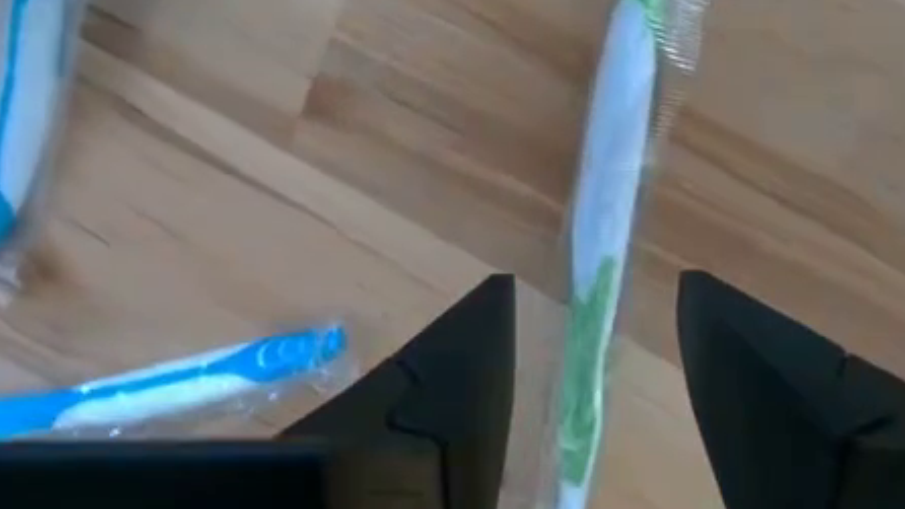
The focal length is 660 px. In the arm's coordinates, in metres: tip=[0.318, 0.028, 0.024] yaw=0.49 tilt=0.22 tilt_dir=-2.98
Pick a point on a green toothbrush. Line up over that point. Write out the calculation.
Green toothbrush: at (607, 163)
Going straight down, the gripper lands at: (623, 239)
Offset right in the image ≈ -0.003 m
Offset up in the image ≈ 0.015 m
Image right, in the arm's axes = (cos(yaw), sin(yaw)) = (cos(0.49), sin(0.49)) = (0.882, 0.471)
Image up, in the arm's axes = (-sin(yaw), cos(yaw)) = (-0.471, 0.882)
Move = offset right * image right + offset up * image up = -0.003 * (0.882, 0.471) + 0.015 * (-0.471, 0.882) = (-0.010, 0.012) m
New position = tip + move = (0.318, 0.028) + (-0.010, 0.012) = (0.308, 0.040) m
Distance to move = sqrt((-0.010)^2 + 0.012^2) = 0.016 m
Lined up to begin with (within 0.02 m)? 0.016 < 0.02, so yes
